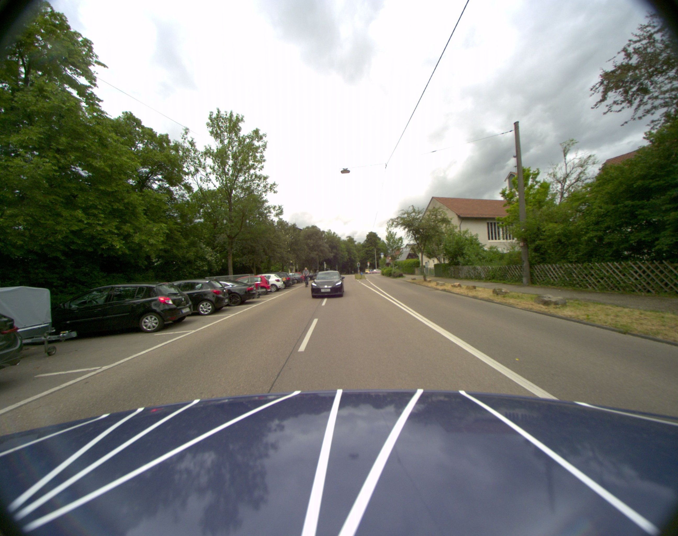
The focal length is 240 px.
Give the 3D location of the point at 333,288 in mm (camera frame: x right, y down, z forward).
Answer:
(-381, 950, 13084)

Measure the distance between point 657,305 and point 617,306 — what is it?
1.07m

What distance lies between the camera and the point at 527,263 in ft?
42.2

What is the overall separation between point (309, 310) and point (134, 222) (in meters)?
14.5

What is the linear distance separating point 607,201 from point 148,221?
26460 millimetres

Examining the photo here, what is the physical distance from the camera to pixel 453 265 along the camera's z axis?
23.7 m

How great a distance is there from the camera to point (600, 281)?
9561 mm

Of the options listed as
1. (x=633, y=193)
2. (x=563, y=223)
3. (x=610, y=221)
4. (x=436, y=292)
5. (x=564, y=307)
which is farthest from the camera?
(x=436, y=292)

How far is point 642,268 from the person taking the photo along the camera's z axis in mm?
8214

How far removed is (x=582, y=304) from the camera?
8040mm

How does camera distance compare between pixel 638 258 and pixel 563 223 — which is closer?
pixel 638 258

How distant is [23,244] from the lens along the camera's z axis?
11223 mm

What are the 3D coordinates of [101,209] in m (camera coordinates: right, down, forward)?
(-13.25, -3.38, 13.20)

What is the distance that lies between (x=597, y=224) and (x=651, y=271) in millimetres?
2366

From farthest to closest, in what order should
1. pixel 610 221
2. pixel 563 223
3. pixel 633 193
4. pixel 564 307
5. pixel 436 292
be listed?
pixel 436 292
pixel 563 223
pixel 610 221
pixel 633 193
pixel 564 307

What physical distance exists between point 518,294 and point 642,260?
13.0 feet

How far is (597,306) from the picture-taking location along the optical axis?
25.1 feet

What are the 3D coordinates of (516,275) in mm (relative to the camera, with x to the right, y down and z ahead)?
(10562, 310, 14302)

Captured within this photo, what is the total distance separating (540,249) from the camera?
40.7 feet

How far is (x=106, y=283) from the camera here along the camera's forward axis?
1522 centimetres

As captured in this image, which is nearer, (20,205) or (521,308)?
(521,308)

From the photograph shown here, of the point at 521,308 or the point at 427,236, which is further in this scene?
the point at 427,236

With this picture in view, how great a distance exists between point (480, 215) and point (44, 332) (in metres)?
49.8
